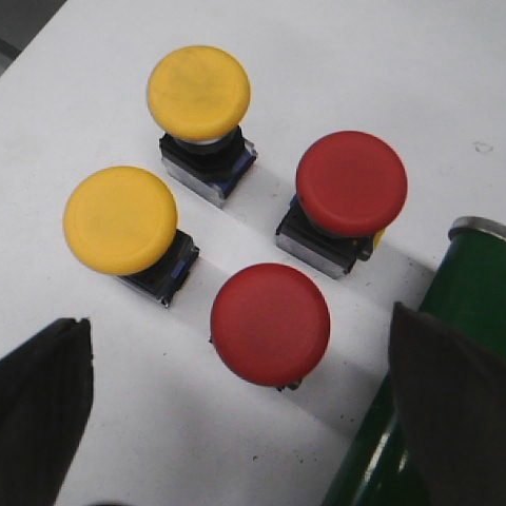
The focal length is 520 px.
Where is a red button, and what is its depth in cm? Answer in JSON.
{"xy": [271, 320], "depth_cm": 16.2}
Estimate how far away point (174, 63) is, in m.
0.190
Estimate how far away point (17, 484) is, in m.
0.079
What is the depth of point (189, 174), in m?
0.233
